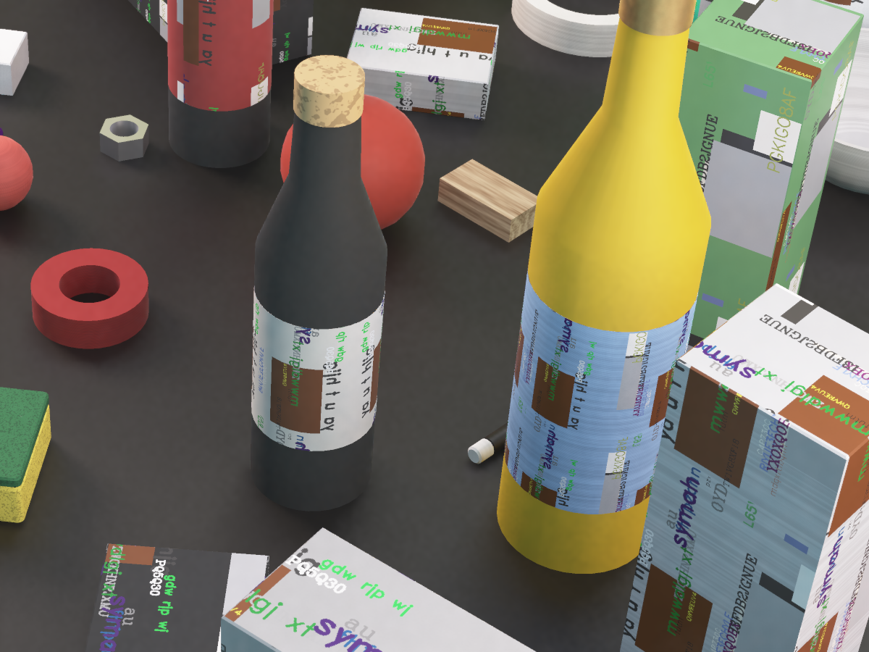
the bottle at (x=606, y=310) vs the nut at (x=124, y=138) nearer camera: the bottle
the box at (x=426, y=61) depth (from camera): 127 centimetres
the spot at (x=649, y=214)-to-spot at (x=846, y=119) depth gap: 43 centimetres
the spot at (x=615, y=348) depth: 90 centimetres
sensor-to-spot at (x=641, y=623) distance: 87 centimetres
straight-line distance the bottle at (x=606, y=310) to the spot at (x=233, y=566): 21 centimetres
d(the nut at (x=124, y=138), the spot at (x=649, y=214)): 45 centimetres
